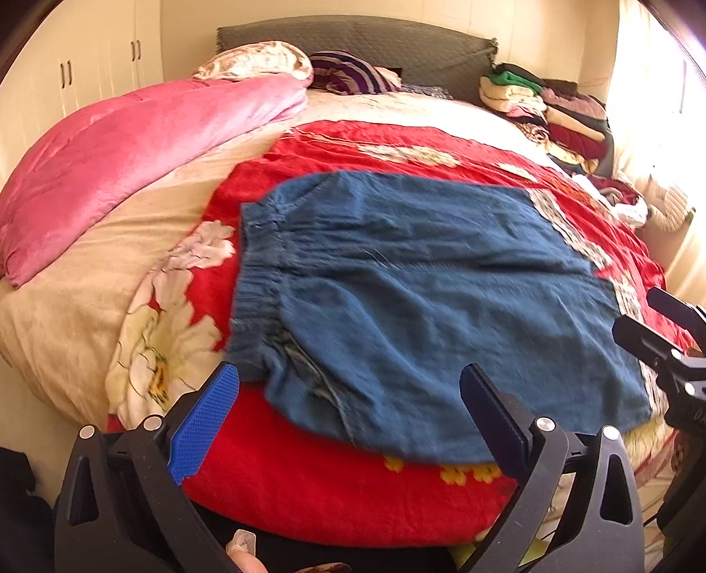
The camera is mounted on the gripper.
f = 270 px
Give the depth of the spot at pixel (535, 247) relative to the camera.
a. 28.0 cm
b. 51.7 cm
a
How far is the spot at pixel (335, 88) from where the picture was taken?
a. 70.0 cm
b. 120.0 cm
b
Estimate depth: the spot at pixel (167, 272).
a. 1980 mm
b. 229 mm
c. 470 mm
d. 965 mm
b
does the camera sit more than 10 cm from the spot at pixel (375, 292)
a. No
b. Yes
b
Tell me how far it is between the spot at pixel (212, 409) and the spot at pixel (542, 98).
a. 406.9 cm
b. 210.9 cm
b
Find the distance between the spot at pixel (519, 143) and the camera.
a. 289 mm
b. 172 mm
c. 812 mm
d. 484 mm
c
